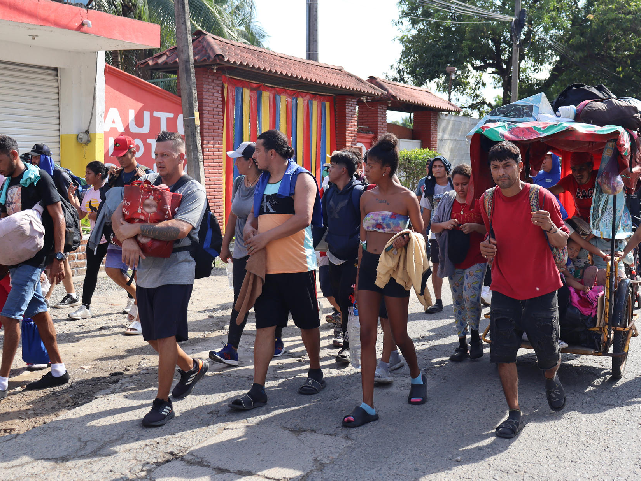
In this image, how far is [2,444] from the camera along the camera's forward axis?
401 cm

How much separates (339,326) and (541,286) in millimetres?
2731

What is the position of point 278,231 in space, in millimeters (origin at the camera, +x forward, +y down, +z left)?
(4489, -63, 302)

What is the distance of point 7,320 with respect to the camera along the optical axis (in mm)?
4758

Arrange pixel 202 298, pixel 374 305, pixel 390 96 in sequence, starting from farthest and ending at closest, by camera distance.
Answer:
pixel 390 96 → pixel 202 298 → pixel 374 305

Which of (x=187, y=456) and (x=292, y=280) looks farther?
(x=292, y=280)

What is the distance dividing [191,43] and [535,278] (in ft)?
30.5

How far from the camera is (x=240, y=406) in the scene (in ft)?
14.7

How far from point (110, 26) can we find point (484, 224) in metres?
8.38

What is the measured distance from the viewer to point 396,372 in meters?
5.48

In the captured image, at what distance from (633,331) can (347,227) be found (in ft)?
8.94

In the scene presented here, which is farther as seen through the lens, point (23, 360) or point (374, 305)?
point (23, 360)

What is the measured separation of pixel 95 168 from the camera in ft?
24.9

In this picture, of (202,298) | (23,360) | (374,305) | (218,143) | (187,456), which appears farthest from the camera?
(218,143)

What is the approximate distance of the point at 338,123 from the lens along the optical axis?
54.0 ft

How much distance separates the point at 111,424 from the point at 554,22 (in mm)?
27851

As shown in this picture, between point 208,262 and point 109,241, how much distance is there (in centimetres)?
260

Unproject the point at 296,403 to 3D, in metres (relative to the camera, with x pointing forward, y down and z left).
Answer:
(4.70, 1.23, 0.18)

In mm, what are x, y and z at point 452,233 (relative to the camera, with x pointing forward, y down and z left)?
(5615, -62, -1199)

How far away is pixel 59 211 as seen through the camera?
5014mm

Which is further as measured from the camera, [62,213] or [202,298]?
[202,298]

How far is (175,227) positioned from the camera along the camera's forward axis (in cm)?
414

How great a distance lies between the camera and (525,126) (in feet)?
16.1
